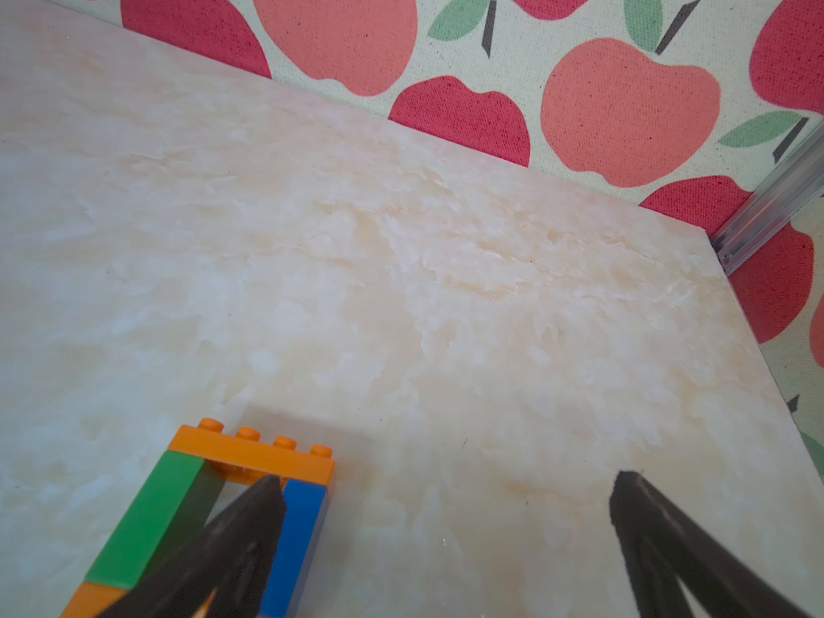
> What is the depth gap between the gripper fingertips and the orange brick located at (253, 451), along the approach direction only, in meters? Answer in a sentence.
The orange brick located at (253, 451) lies ahead of the gripper tips, along the gripper axis, by 0.038 meters.
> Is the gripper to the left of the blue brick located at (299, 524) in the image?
No
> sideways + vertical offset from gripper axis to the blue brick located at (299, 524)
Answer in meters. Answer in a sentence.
In gripper coordinates, pointing the fingers straight at the blue brick located at (299, 524) calls for a shift of 0.055 meters left and 0.040 meters down.
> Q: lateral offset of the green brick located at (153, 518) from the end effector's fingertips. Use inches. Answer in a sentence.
Lining my fingers up with the green brick located at (153, 518) takes a sideways move of 4.1 inches left.
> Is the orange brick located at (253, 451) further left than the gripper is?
Yes
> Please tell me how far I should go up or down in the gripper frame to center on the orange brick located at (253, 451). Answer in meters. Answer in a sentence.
The TCP, moving up or down in the gripper's frame to center on the orange brick located at (253, 451), needs to go 0.029 meters down.
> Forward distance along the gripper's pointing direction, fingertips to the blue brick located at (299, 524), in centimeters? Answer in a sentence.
The forward distance from the fingertips along the tool axis to the blue brick located at (299, 524) is 1.7 centimeters.
